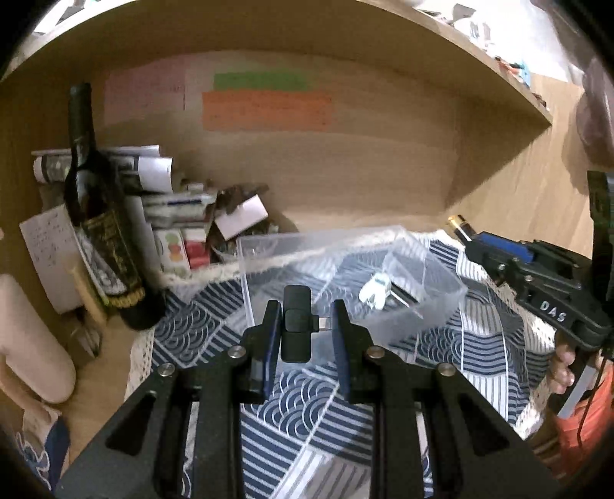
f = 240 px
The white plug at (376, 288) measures 4cm across.
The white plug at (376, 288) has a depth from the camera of 29cm.
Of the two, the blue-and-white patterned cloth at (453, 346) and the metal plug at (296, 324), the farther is the blue-and-white patterned cloth.
